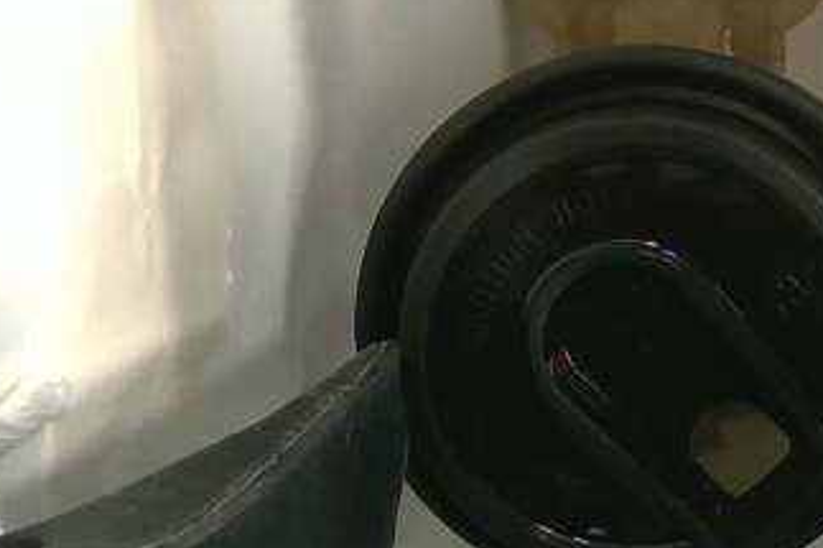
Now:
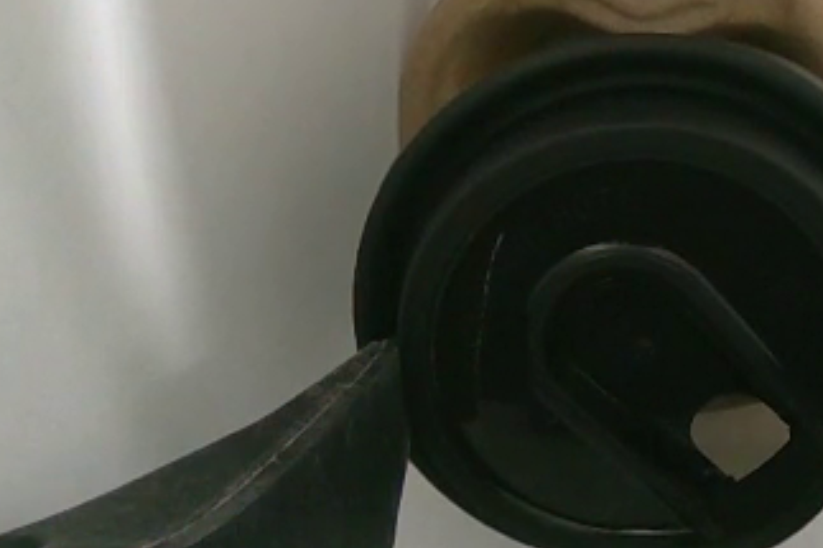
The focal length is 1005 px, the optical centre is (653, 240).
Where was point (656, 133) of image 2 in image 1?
moved
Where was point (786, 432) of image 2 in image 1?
moved
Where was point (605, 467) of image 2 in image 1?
moved
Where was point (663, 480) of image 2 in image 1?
moved
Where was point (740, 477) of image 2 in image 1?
moved
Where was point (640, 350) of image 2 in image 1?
moved
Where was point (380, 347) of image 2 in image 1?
on the gripper
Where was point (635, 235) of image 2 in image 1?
moved
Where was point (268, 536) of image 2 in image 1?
on the gripper
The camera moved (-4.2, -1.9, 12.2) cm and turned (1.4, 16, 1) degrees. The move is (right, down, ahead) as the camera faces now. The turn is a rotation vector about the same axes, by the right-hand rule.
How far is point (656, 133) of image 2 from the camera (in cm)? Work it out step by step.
Match in image 1: it moved, so can't triangulate
Estimated depth ≈ 13.4 cm
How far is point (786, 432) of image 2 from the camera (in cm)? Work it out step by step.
Match in image 1: it moved, so can't triangulate
Estimated depth ≈ 15.2 cm
